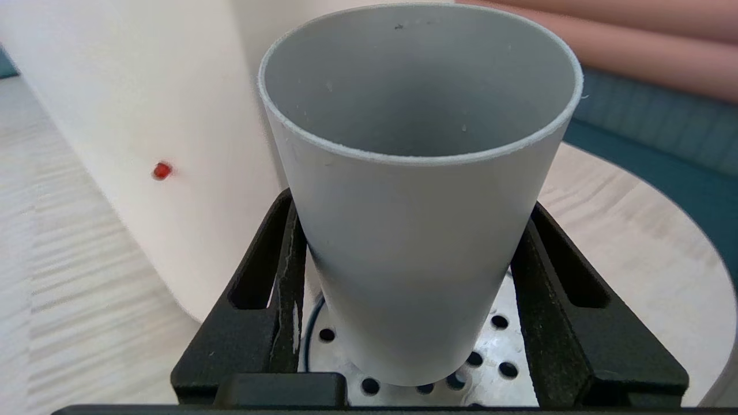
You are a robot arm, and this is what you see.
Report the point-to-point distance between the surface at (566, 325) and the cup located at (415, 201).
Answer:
The surface at (566, 325) and the cup located at (415, 201) are 46 millimetres apart.
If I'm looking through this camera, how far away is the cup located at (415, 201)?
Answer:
Relative to the camera, the cup located at (415, 201) sits at a depth of 72 millimetres.
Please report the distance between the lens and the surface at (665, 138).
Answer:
The depth at the surface at (665, 138) is 892 millimetres.
